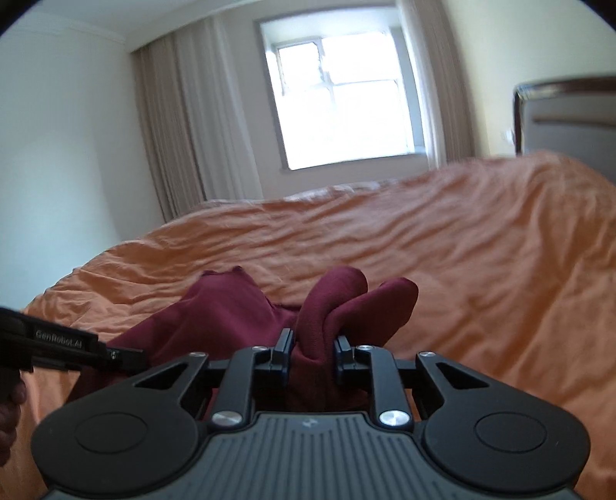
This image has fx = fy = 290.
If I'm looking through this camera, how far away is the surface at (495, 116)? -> around 176.7 cm
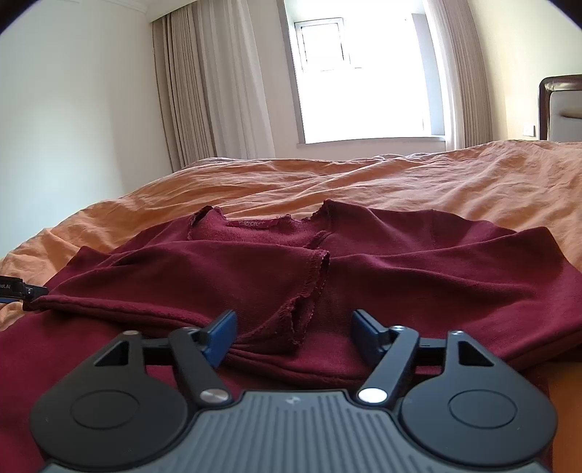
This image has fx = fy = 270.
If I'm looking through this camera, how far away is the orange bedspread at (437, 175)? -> around 43.1 cm
